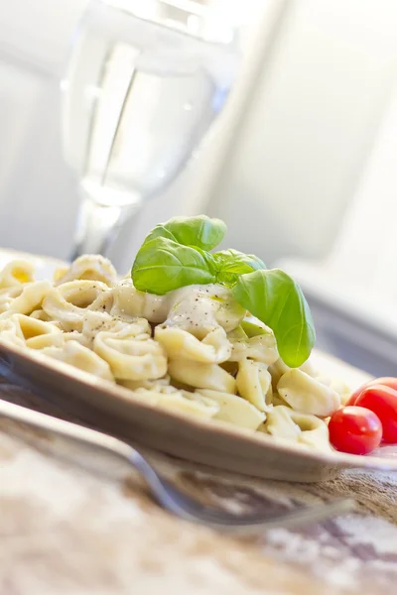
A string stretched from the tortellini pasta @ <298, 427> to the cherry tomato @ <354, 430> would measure 0.03 meters.
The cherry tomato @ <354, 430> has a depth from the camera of 0.60 meters.
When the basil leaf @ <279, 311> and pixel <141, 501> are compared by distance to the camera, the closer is pixel <141, 501>.
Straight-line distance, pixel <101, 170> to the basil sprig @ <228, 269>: 0.31 meters.
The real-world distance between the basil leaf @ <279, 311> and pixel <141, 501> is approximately 0.13 meters.
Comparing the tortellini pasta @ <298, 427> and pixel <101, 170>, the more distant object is pixel <101, 170>.
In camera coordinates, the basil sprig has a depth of 0.62 meters.
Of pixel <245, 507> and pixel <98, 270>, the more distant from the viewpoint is pixel <98, 270>.
